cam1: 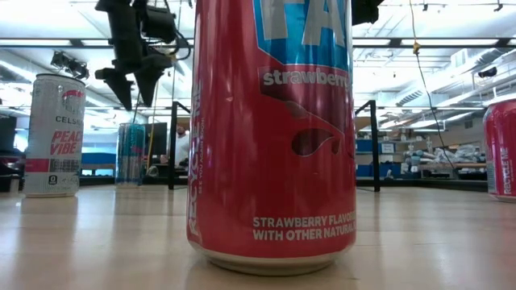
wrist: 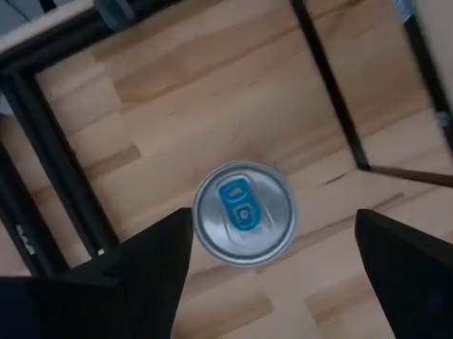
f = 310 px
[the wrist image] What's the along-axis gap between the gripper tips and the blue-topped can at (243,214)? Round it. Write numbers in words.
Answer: Three centimetres
